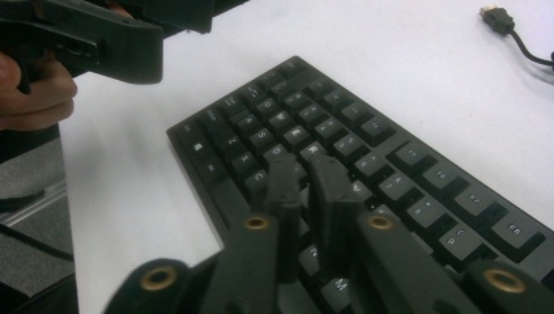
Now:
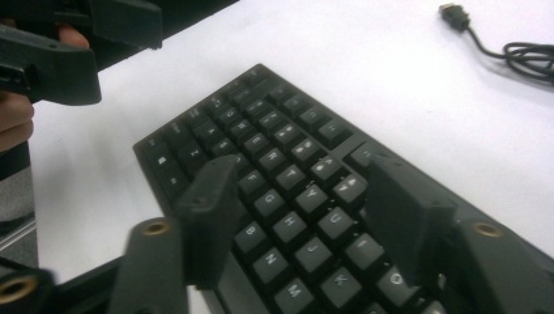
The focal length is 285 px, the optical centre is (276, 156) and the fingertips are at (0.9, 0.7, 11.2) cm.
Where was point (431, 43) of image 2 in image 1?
[472, 46]
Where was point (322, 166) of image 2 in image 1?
[365, 163]
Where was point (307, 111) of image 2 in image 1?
[348, 107]
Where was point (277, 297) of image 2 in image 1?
[323, 290]
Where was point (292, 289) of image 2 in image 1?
[338, 283]
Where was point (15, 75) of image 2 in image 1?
[86, 49]
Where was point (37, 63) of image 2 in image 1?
[108, 38]
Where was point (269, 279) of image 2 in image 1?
[314, 271]
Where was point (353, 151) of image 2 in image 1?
[397, 149]
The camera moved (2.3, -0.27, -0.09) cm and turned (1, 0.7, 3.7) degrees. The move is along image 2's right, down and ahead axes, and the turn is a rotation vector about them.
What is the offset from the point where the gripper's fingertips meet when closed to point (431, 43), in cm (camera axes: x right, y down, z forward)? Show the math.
In image 1: (472, 46)
Lens distortion: small
Without the rotation = (472, 46) rotated by (-1, -0.7, -3.7) degrees = (458, 40)
Disparity in x = 458 − 431 = 27 px
Pixels from centre = 458 − 276 = 182 px
Depth = (focal length × move right − pixels from centre × move ahead) ÷ disparity = (285 × 2.3 − 182 × (-0.09)) ÷ 27 = (655.5 − (-16.38)) ÷ 27 = 671.88 ÷ 27 = 24.9 cm
Right of the camera ≈ 13.7 cm
Down from the camera ≈ -10.0 cm
Offset = (right, down, depth) − fingertips = (13.7, -10.0, 24.9) − (0.9, 0.7, 11.2) = (12.8, -10.7, 13.7) cm
Between the fingers? no
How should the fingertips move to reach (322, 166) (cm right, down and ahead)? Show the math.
In image 1: (365, 163)
Lens distortion: small
Without the rotation = (365, 163) rotated by (-1, -0.7, -3.7) degrees = (362, 162)
Disparity in x = 362 − 322 = 40 px
Pixels from centre = 362 − 276 = 86 px
Depth = (focal length × move right − pixels from centre × move ahead) ÷ disparity = (285 × 2.3 − 86 × (-0.09)) ÷ 40 = (655.5 − (-7.74)) ÷ 40 = 663.24 ÷ 40 = 16.6 cm
Right of the camera = (x − centre x) × depth ÷ focal length = (322 − 276) × 16.6 ÷ 285 = 2.7 cm
Down from the camera = (y − centre y) × depth ÷ focal length = (166 − 156) × 16.6 ÷ 285 = 0.6 cm
Offset = (right, down, depth) − fingertips = (2.7, 0.6, 16.6) − (0.9, 0.7, 11.2) = (1.8, -0.1, 5.4) cm
Between the fingers? no
